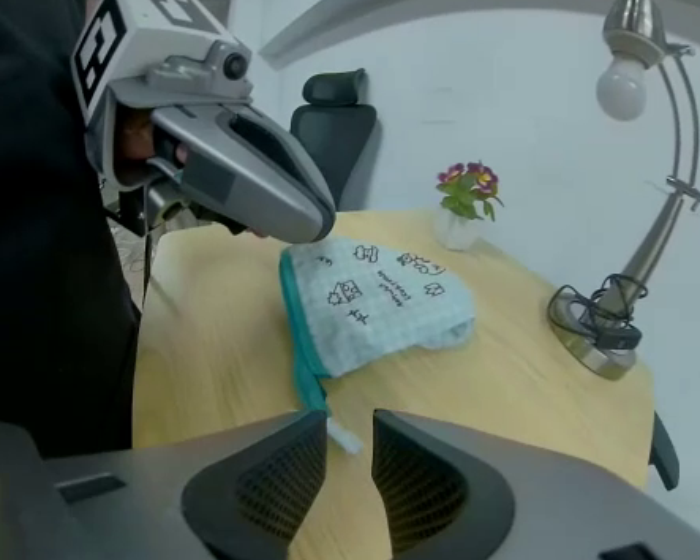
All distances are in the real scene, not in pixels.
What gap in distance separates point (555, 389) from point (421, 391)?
6.20 inches

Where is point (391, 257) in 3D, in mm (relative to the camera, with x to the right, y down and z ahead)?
(41, -23, 238)

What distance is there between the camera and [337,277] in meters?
0.218

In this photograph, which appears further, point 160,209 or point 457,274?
point 457,274

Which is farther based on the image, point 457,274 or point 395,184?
point 395,184

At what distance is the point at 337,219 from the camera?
0.464 meters

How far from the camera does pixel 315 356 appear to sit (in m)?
0.175

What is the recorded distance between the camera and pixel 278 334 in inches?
8.26

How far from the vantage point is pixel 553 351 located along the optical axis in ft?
0.769

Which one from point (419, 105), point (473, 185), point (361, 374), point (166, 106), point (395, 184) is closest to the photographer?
point (166, 106)

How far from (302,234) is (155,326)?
0.191m

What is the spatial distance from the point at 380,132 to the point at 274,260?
0.845m

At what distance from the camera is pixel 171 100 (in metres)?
0.086

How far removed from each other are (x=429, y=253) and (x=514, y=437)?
0.297 metres

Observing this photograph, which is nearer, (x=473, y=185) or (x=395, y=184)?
(x=473, y=185)

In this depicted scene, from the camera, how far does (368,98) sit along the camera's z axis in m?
0.882

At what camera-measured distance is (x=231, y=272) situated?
275mm

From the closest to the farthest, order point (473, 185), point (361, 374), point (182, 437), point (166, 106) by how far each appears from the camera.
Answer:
point (166, 106)
point (182, 437)
point (361, 374)
point (473, 185)

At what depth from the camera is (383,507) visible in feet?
0.355

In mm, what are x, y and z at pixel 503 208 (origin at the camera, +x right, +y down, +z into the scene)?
(419, -201, 579)

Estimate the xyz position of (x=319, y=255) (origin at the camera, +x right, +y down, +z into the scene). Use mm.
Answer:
(-29, -24, 230)

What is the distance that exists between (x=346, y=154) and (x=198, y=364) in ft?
3.071

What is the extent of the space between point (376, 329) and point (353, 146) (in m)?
0.907
